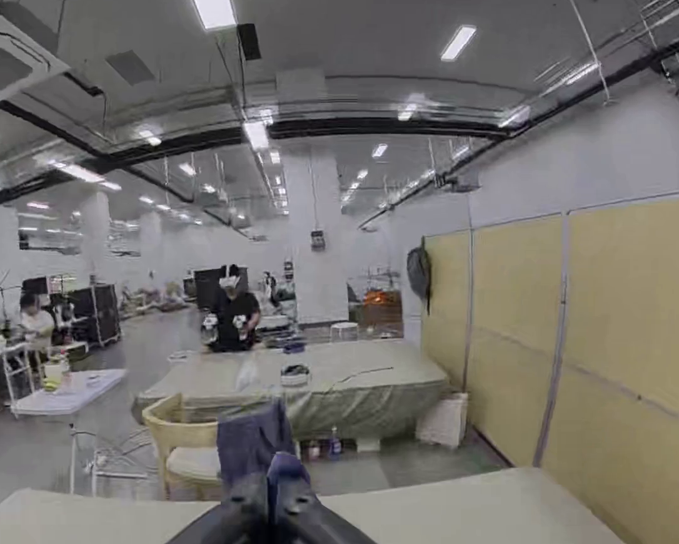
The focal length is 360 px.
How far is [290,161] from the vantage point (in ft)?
22.09

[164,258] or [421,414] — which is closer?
[421,414]

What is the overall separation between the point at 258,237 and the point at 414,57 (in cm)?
533.0

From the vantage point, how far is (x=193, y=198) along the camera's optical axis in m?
7.83

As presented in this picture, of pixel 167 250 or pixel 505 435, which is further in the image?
pixel 167 250

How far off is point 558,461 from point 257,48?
22.948ft

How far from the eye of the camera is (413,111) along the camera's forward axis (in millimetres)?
6805

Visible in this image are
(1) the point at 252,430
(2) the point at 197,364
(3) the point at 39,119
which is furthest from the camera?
(3) the point at 39,119

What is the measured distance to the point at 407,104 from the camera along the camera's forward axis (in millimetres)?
6955

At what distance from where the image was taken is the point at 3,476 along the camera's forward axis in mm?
1416

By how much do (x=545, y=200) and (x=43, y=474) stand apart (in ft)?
27.88

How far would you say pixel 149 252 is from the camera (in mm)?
7541

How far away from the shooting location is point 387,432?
80.71 inches

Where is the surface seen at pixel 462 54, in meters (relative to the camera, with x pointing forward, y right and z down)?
(6.223, 2.607, -4.422)

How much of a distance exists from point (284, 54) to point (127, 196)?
4.82m

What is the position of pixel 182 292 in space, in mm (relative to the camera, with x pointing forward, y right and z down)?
(7858, -3721, 413)

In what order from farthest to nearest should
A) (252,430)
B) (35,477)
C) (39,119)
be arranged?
(39,119) > (35,477) > (252,430)

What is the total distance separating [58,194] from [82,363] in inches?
168.53

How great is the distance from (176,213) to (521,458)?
8257mm

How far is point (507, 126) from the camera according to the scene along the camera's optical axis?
258.22 inches

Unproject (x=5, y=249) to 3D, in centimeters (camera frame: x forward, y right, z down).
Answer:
(448.8, -594.9, -68.7)

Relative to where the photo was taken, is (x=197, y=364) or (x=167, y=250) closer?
(x=197, y=364)

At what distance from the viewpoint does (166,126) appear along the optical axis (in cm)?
619.0
